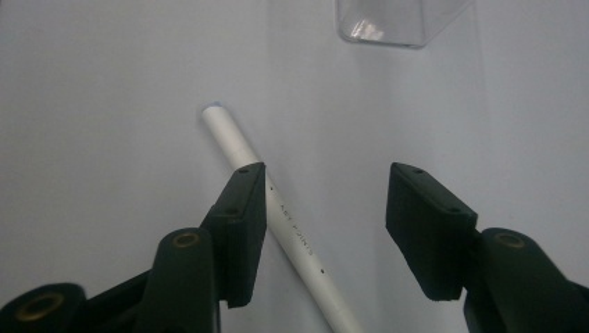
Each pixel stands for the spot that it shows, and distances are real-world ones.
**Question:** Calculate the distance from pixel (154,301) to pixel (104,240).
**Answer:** approx. 4.4 in

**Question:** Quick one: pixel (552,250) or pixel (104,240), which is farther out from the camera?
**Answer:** pixel (552,250)

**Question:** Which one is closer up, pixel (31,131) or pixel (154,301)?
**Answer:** pixel (154,301)

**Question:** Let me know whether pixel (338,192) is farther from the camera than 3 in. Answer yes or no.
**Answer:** yes

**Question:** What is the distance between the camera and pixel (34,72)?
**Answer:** approx. 5.8 in

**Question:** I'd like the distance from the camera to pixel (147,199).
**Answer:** approx. 5.8 in

